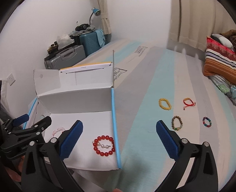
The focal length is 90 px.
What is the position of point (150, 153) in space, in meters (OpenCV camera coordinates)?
(0.094, 0.180, 0.237)

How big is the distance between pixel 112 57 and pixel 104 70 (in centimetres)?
37.7

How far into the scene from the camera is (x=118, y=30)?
1.049m

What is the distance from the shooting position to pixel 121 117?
339 mm

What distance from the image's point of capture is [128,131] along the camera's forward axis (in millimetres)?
299

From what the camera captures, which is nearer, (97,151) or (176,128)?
(97,151)

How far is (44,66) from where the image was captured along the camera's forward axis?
709 mm

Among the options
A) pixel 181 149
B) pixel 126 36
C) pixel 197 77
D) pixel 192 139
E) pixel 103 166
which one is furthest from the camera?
pixel 126 36

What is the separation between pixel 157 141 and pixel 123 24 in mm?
1333

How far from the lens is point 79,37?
2.701 feet

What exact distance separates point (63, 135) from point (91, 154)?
22.6 centimetres

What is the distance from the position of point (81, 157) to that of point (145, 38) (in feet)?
4.283

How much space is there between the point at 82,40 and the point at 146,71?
81.7 cm

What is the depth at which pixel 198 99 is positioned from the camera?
38.7 centimetres

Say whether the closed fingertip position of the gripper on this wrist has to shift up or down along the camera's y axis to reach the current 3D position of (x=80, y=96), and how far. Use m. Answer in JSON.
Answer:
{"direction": "up", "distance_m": 0.035}

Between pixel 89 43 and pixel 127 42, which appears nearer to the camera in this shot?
pixel 89 43

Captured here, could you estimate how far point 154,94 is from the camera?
428mm

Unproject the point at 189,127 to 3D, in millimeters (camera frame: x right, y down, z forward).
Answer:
(284, 127, 277)

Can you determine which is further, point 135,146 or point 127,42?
point 127,42

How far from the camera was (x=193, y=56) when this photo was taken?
0.826 m

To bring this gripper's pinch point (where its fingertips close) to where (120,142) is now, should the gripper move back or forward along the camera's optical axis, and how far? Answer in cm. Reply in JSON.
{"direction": "forward", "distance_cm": 14.2}

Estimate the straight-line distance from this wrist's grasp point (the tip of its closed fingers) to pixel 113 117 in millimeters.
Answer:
81

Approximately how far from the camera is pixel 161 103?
0.382m

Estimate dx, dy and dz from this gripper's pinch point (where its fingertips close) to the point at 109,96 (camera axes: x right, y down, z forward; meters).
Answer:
(-0.039, -0.036, 0.178)

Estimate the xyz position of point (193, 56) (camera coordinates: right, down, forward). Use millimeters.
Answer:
(970, -525, 825)

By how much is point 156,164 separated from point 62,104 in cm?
40.1

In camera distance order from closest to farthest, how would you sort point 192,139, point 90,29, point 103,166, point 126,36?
point 103,166 → point 192,139 → point 90,29 → point 126,36
